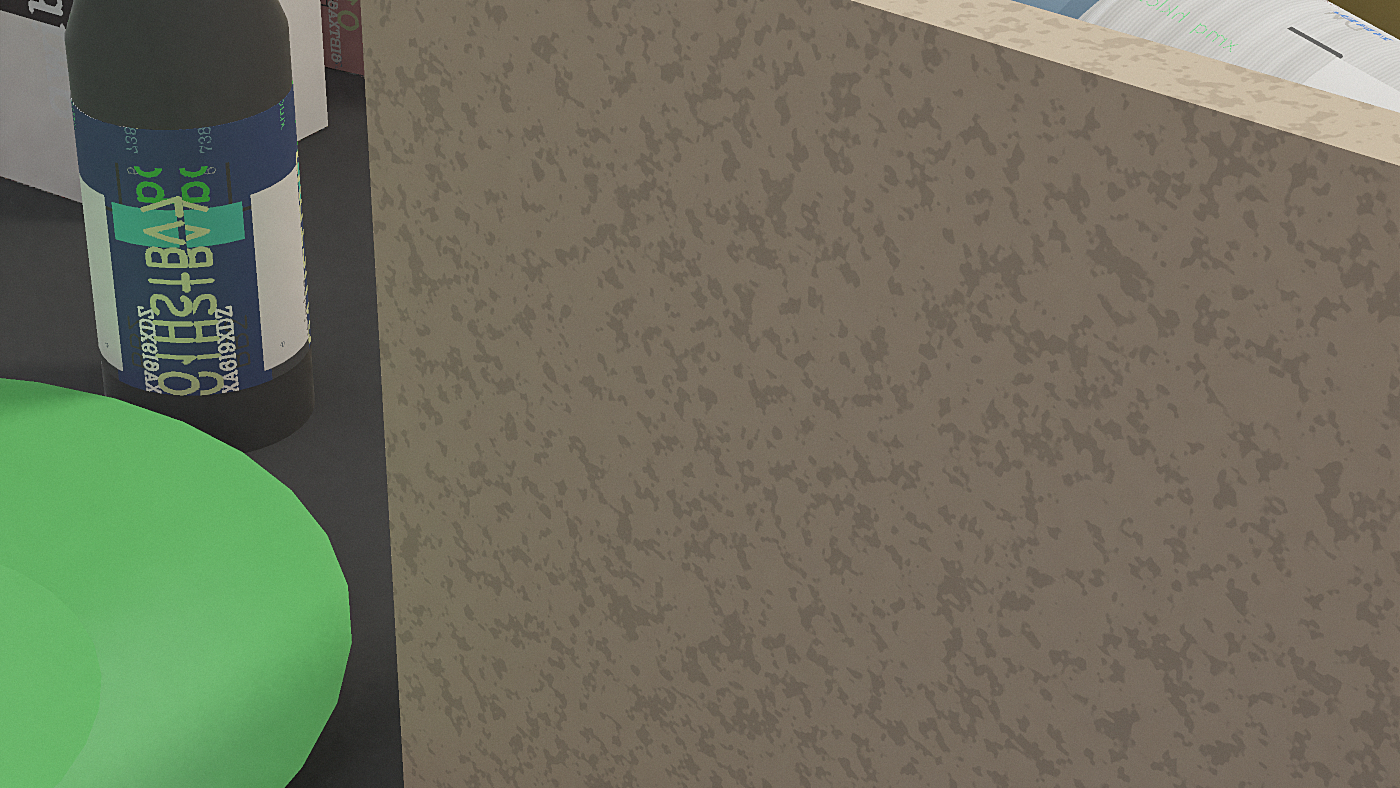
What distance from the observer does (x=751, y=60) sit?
323mm

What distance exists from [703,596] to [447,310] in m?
0.056

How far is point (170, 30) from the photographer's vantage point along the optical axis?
0.509 m

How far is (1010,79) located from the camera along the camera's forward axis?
0.298 m

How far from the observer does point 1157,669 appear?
1.034 feet

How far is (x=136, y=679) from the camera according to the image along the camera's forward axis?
471 mm

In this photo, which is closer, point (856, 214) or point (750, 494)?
point (856, 214)

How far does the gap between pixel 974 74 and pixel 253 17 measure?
0.819 feet

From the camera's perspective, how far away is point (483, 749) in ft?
1.358

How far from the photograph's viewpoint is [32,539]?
1.677ft

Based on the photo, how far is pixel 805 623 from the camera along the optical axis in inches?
13.92

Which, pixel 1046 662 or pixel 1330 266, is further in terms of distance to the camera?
pixel 1046 662

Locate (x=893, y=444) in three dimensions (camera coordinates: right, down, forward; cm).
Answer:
(2.4, 0.6, 33.1)

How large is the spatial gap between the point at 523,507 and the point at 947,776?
7.7cm

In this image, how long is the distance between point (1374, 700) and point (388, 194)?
0.158 meters

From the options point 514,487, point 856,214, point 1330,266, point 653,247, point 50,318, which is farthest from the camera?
point 50,318

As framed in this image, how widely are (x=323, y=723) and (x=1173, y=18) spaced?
182 millimetres

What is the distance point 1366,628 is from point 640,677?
0.398ft

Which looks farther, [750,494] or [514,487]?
[514,487]

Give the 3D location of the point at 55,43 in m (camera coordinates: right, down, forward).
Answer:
(-0.155, -0.084, 0.641)

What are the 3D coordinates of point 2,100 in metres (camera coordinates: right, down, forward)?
(-0.173, -0.073, 0.660)

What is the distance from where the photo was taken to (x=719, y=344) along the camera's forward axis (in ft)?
1.132

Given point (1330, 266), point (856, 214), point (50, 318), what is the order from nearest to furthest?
point (1330, 266) → point (856, 214) → point (50, 318)
